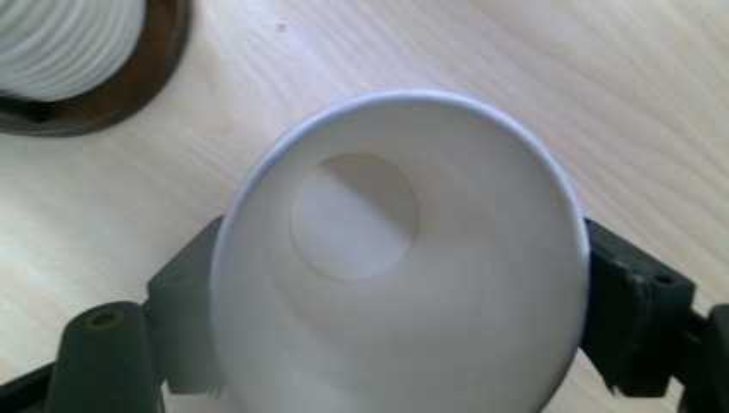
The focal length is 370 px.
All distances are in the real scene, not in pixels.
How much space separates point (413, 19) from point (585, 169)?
103 mm

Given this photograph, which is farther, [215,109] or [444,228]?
[215,109]

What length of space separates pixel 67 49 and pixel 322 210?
90 millimetres

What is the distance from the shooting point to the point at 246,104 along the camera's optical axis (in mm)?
149

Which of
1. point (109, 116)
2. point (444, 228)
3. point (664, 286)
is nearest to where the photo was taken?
point (664, 286)

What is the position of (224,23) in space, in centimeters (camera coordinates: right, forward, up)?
(-5.4, 14.5, 7.2)

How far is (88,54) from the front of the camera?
115mm

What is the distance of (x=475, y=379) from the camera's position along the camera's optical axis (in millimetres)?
82

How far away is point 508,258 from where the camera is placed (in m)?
0.088

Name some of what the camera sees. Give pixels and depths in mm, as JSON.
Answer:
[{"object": "upright paper cup", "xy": [399, 258], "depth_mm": 133}]

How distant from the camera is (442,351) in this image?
89mm

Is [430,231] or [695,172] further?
[695,172]

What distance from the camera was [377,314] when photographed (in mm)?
101

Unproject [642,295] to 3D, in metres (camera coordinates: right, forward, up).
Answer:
(0.047, 0.062, -0.015)

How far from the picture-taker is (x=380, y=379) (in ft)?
0.275

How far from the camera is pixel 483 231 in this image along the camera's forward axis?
95 mm

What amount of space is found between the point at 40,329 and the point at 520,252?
0.585 ft

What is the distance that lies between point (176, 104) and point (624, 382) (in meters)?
0.161
